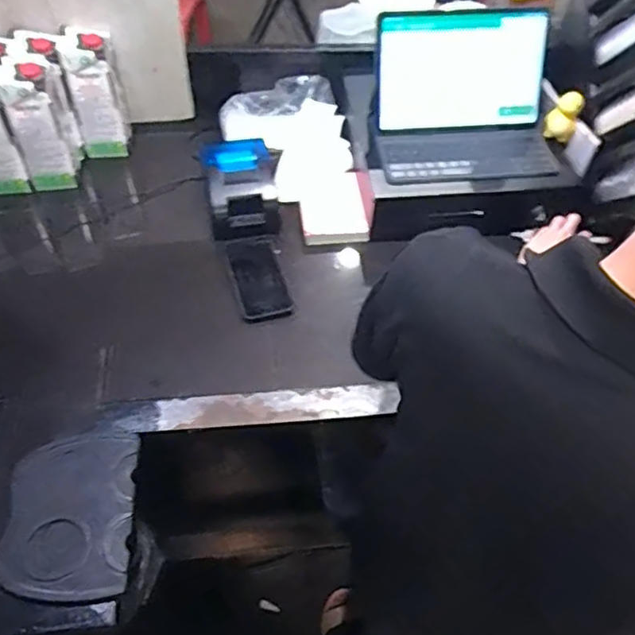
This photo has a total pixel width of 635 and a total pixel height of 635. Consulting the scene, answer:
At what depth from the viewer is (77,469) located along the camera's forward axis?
750 mm

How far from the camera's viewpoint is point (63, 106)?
3.435 ft

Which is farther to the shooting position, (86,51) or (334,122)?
(334,122)

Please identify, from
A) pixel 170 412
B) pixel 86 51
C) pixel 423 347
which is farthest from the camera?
pixel 86 51

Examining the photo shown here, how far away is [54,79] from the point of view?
985mm

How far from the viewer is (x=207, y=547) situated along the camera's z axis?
3.723ft

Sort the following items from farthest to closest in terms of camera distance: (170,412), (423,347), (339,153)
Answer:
(339,153) → (170,412) → (423,347)

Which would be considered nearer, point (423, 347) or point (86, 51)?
point (423, 347)

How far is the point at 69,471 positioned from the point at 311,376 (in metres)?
0.34

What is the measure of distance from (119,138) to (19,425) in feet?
1.91

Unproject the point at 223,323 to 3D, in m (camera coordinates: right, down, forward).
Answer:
(-0.141, 0.009, 0.932)

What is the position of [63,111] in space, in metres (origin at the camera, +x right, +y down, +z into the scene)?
(-0.422, -0.341, 1.048)

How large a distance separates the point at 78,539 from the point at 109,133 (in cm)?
72.5

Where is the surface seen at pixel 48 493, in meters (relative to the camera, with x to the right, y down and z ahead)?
(-0.324, 0.212, 0.729)

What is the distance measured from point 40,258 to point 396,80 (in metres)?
0.70

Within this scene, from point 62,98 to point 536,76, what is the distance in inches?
30.60

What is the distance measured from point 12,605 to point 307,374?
0.46 m

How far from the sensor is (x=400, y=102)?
103.6cm

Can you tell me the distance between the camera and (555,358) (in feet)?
1.43

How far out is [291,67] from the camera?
1.21 meters

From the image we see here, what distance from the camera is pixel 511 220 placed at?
1012 millimetres

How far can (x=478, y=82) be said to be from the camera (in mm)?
1042

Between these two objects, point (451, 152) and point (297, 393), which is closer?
point (297, 393)
